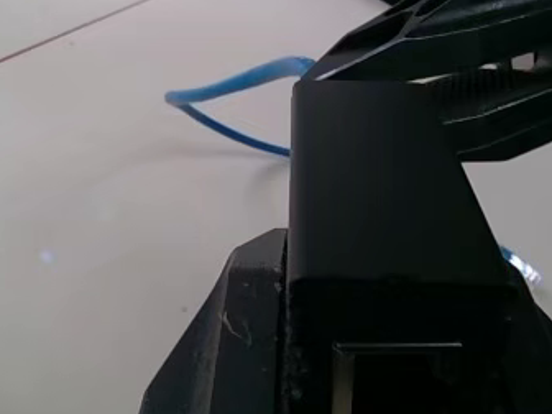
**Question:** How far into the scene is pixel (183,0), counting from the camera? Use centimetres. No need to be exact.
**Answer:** approx. 48 cm

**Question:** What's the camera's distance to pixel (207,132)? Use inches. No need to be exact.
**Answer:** approx. 14 in

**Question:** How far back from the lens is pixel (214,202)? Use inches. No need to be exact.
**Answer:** approx. 13 in

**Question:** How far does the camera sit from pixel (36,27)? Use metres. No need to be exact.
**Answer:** approx. 0.38 m

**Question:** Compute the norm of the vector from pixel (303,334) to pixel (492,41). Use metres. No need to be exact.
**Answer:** approx. 0.08 m

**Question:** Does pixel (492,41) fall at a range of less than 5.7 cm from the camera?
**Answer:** no

